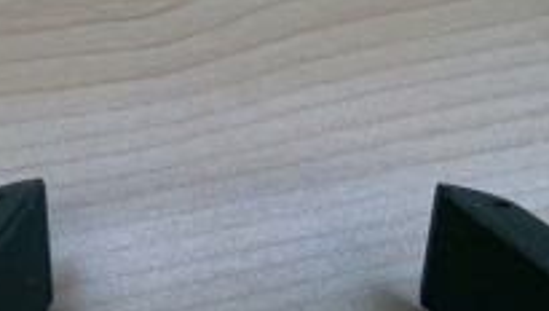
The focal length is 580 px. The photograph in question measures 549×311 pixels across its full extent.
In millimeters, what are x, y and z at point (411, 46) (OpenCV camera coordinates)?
(32, -26, 149)

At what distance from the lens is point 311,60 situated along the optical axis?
142 millimetres

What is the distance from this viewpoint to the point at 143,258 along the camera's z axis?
0.109 metres

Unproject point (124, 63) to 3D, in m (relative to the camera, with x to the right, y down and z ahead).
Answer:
(-0.035, -0.022, 0.133)

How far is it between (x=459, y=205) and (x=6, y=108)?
0.307 feet

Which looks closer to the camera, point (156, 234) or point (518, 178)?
point (156, 234)

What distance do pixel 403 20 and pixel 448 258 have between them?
82mm

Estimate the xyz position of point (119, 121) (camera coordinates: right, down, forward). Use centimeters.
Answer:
(-3.4, -0.7, 12.5)

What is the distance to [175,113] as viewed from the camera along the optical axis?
12.8 cm

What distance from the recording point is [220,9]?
147 mm

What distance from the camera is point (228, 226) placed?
0.116 metres

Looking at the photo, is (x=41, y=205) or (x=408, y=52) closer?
(x=41, y=205)

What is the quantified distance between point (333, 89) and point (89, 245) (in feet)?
0.216

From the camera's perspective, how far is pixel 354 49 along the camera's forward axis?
146 millimetres

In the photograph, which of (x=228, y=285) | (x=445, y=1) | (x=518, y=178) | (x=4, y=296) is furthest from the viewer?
(x=445, y=1)

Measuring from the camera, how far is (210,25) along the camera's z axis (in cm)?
14.3

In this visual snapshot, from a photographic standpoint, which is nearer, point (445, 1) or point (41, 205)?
point (41, 205)

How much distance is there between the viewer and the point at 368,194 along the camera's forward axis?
12.5cm

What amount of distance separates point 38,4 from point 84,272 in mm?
72

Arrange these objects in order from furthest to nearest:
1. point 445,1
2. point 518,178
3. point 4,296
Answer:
1. point 445,1
2. point 518,178
3. point 4,296

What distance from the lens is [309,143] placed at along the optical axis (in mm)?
129

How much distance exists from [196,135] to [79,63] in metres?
0.034
